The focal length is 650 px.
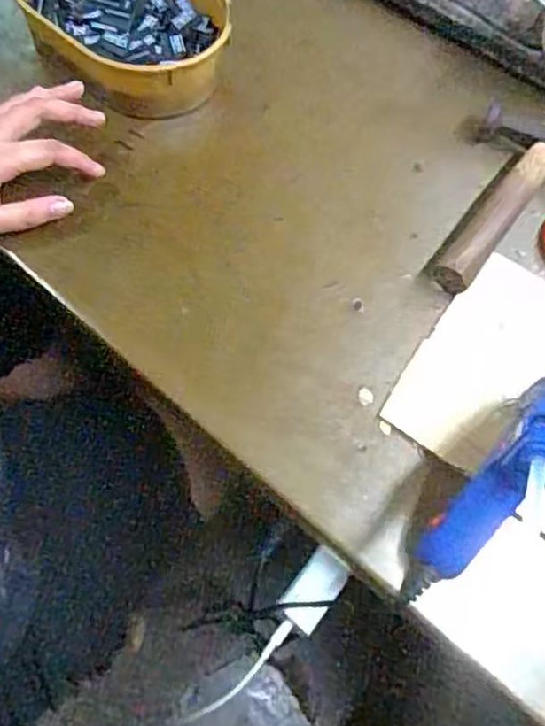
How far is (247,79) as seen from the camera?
0.519 meters

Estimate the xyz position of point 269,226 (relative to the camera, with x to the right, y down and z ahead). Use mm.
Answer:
(-2, -103, 471)

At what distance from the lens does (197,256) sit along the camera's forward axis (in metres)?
0.454

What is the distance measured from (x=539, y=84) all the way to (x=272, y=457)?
39.6 centimetres

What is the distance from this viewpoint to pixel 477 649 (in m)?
0.379

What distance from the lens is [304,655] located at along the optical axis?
99.1 cm

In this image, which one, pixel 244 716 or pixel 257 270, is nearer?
pixel 257 270

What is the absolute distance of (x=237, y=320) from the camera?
1.434 ft

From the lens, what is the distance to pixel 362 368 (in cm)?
43.2

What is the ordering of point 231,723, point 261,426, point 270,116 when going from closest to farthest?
1. point 261,426
2. point 270,116
3. point 231,723

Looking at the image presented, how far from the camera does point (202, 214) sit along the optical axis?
1.540 feet

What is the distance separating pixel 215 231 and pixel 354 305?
0.372ft

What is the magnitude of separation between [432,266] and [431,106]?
0.564 feet

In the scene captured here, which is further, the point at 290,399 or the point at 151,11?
the point at 151,11

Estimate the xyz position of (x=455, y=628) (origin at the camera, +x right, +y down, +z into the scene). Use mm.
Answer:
(97, 139, 380)

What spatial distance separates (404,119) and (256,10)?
0.182 meters

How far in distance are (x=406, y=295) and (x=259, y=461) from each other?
0.518 feet

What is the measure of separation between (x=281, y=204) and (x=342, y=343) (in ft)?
0.392

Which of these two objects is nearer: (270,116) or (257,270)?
(257,270)

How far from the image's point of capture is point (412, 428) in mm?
419

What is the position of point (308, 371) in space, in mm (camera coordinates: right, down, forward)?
(23, 3, 427)

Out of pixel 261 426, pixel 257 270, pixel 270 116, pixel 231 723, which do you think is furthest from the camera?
pixel 231 723

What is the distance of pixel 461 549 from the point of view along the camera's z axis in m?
0.372
